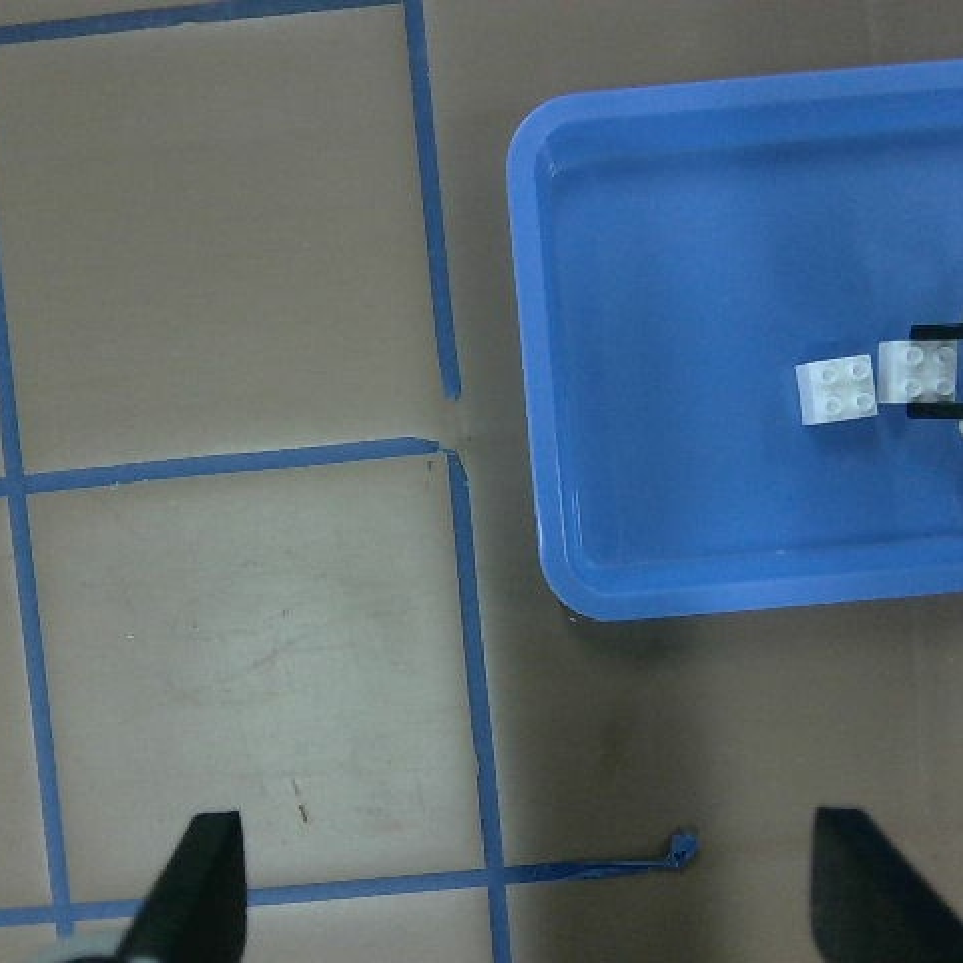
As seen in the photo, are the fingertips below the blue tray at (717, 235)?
Yes.
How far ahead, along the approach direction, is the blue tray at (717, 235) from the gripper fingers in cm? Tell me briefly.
Approximately 35.4 centimeters.
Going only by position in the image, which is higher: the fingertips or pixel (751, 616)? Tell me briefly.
In the image, pixel (751, 616) appears higher than the fingertips.
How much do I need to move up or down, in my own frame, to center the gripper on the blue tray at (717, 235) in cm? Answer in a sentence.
Jog 15.5 centimeters up.
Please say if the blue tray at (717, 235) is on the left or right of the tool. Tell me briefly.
Right, as far as I can tell.
